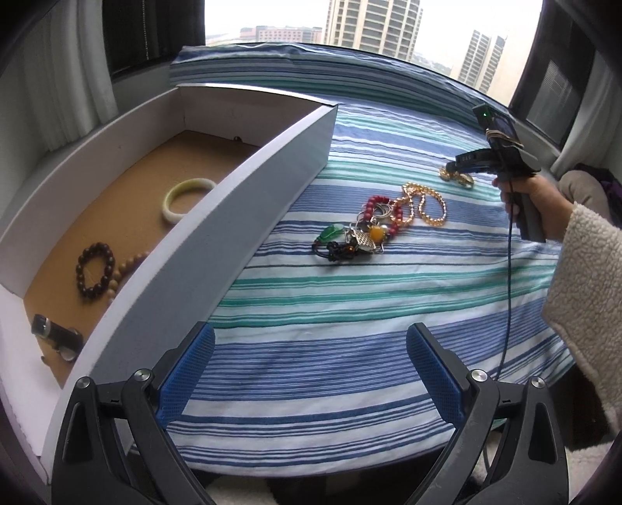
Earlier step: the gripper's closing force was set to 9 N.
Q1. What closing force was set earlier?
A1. The closing force was set to 9 N.

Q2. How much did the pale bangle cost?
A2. Can't tell from the photo.

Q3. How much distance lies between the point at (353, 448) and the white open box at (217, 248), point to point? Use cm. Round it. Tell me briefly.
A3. Looks like 20 cm.

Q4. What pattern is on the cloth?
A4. The cloth has stripes in blue, green and white.

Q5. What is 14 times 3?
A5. It's 42.

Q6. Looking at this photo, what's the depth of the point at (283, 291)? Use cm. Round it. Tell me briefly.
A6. Close to 23 cm.

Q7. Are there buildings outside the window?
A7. Yes, there are.

